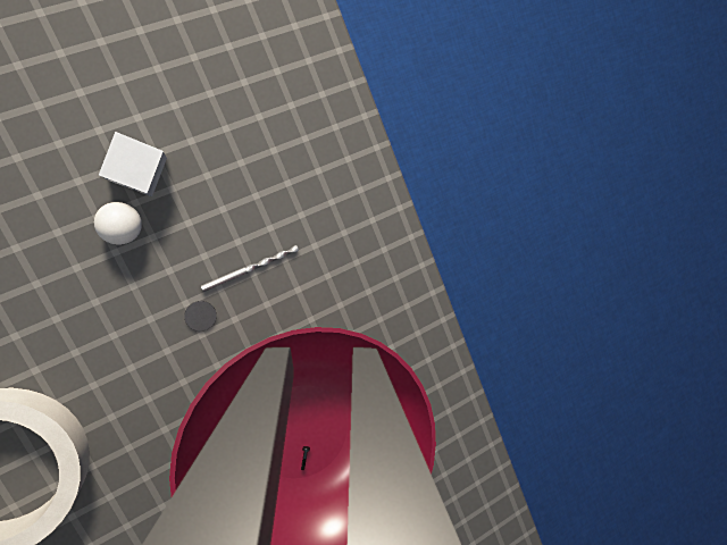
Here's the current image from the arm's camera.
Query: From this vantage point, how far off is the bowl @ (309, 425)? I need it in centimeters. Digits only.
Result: 35.8
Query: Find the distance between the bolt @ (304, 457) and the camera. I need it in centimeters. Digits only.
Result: 35.4
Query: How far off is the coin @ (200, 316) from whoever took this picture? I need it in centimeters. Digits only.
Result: 32.9
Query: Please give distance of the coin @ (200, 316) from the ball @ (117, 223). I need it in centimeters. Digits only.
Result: 8.2
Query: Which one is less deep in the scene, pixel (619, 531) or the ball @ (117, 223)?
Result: ball @ (117, 223)
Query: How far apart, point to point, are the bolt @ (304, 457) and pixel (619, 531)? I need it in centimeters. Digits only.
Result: 141.0
